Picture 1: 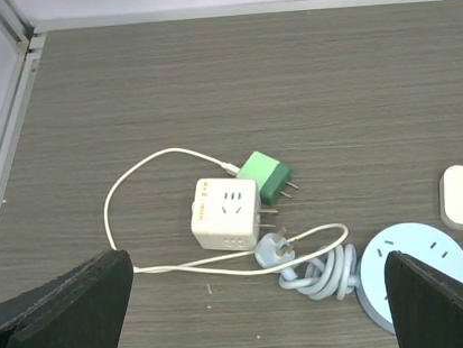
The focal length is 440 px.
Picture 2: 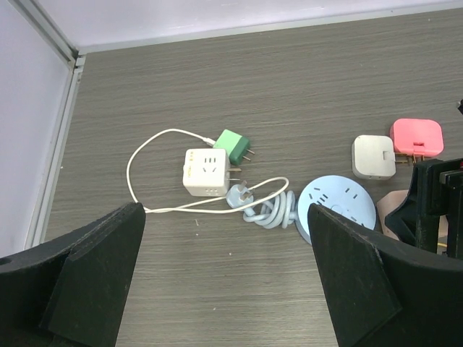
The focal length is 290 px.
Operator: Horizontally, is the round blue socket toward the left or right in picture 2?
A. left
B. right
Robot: B.
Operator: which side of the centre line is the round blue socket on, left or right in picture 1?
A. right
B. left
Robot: A.
